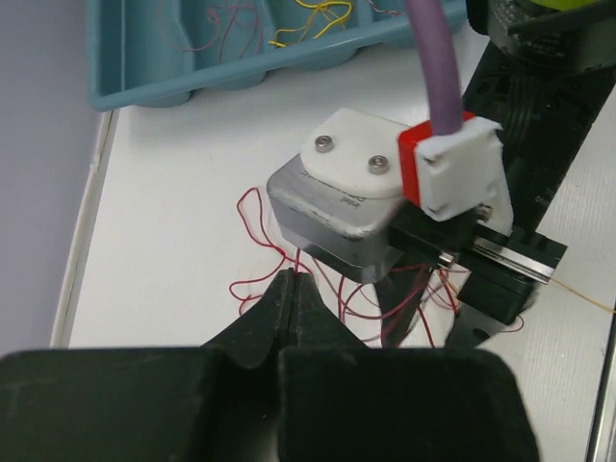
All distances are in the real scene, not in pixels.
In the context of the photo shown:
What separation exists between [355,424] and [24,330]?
0.717 metres

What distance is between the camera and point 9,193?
0.521m

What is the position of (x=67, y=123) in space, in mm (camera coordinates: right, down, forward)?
(-378, -176, 580)

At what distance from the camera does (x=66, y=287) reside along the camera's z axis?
24.27 inches

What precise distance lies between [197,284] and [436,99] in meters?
0.482

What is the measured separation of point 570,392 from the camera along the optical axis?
1.234 feet

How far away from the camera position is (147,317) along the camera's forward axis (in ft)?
1.826

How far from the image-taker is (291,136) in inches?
19.90

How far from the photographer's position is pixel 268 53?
1.380ft

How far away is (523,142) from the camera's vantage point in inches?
6.40

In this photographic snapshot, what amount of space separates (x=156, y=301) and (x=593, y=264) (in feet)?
1.800

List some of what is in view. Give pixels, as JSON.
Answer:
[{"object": "thick purple lead", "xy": [432, 58]}]

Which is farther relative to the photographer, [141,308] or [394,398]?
[141,308]

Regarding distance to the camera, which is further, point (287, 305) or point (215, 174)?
point (215, 174)

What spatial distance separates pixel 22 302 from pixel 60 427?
2.242 ft

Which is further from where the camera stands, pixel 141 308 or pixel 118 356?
pixel 141 308

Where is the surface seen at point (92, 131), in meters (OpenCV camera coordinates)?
(-0.364, -0.175, 0.623)

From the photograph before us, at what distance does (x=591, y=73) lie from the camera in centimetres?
15.3
